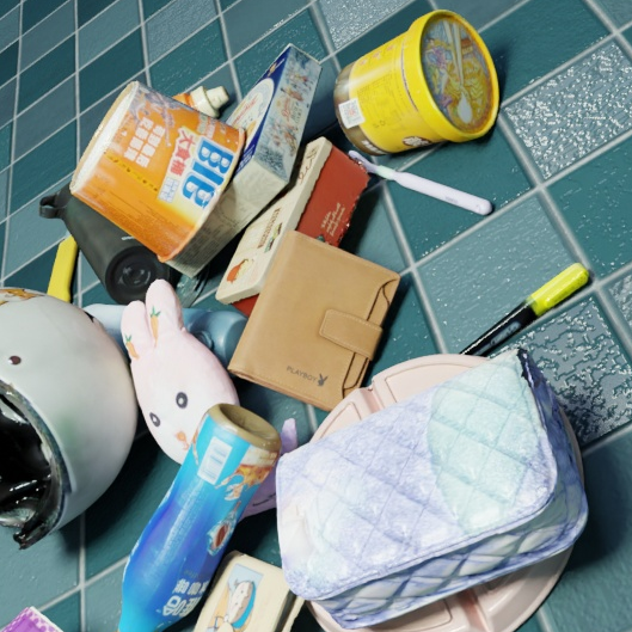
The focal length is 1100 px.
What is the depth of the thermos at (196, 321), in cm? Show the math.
Edges: (84, 308), (240, 339)
Physical size parallel to the image plane ≈ 14.9 cm
Size in pixels = √((240 - 84)² + (339 - 308)²) = 159 px
Depth = focal length · physical size / size in pixels = 1100 · 14.9 / 159 = 103.1 cm
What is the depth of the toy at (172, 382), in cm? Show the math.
Edges: (160, 279), (179, 462)
Physical size parallel to the image plane ≈ 15.7 cm
Size in pixels = √((179 - 160)² + (462 - 279)²) = 184 px
Depth = focal length · physical size / size in pixels = 1100 · 15.7 / 184 = 93.9 cm
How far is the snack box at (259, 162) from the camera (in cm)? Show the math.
Edges: (293, 45), (194, 276)
Physical size parallel to the image plane ≈ 24.8 cm
Size in pixels = √((293 - 194)² + (276 - 45)²) = 251 px
Depth = focal length · physical size / size in pixels = 1100 · 24.8 / 251 = 108.7 cm
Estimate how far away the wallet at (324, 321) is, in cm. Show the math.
Edges: (345, 250), (286, 395)
Physical size parallel to the image plane ≈ 13.0 cm
Size in pixels = √((345 - 286)² + (395 - 250)²) = 157 px
Depth = focal length · physical size / size in pixels = 1100 · 13.0 / 157 = 91.1 cm
